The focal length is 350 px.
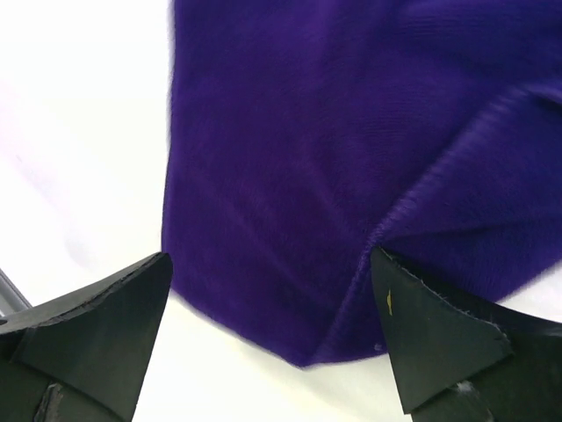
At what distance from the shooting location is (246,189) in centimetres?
16.4

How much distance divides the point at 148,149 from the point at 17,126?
0.124 m

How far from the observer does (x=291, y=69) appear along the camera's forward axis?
5.59 inches

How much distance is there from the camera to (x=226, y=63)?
0.155 meters

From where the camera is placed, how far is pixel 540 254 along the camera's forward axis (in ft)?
0.384

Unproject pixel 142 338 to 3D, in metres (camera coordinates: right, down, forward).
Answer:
(-0.048, 0.043, 0.118)

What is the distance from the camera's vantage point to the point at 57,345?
0.075 meters

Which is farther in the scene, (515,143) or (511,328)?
(515,143)

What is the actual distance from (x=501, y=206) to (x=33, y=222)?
0.956 ft

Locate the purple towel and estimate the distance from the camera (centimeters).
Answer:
(299, 149), 14.8 centimeters

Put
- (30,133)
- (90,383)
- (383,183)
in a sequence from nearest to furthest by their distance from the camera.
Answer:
(90,383)
(383,183)
(30,133)

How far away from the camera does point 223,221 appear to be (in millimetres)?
174

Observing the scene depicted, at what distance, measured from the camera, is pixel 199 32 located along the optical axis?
15.8 cm

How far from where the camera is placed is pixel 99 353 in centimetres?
9.1

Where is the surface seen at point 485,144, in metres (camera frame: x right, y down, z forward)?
(0.068, -0.023, 0.115)

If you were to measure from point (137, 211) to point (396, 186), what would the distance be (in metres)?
0.149

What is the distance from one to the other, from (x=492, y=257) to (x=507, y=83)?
0.058m

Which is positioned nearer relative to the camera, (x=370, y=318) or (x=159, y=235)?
(x=370, y=318)
